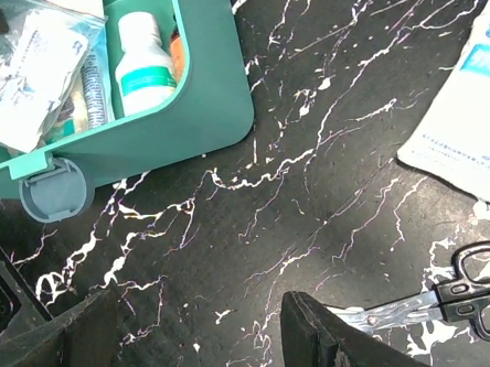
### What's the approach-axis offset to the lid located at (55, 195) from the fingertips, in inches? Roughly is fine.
around 4in

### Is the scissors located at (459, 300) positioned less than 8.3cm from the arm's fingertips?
no

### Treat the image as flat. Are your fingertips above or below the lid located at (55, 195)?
below

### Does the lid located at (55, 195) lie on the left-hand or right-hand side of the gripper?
left

